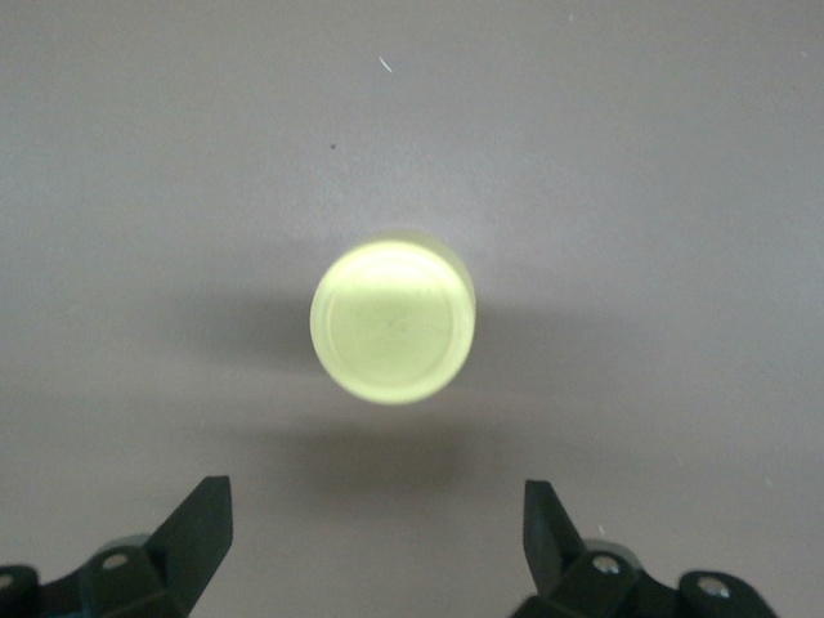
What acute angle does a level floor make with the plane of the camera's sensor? About 4 deg
